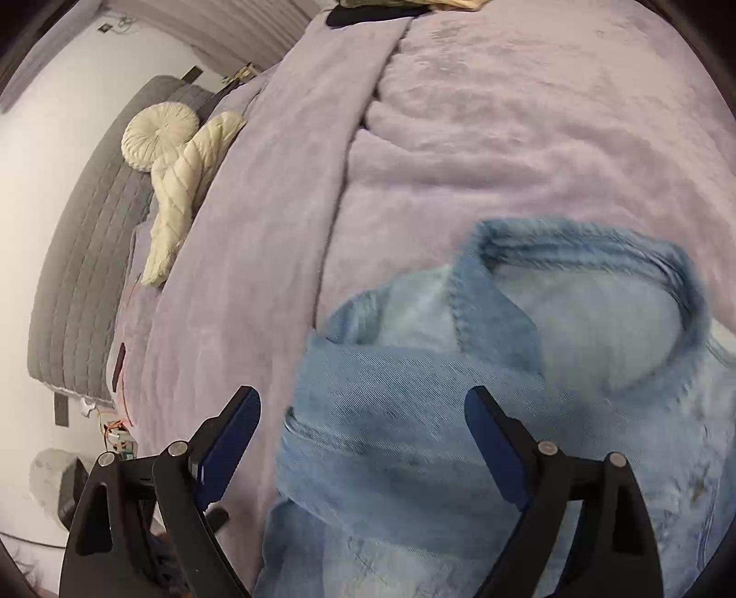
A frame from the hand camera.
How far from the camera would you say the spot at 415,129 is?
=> 0.283 m
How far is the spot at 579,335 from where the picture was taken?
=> 0.141 m
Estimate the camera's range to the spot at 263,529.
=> 0.235 m
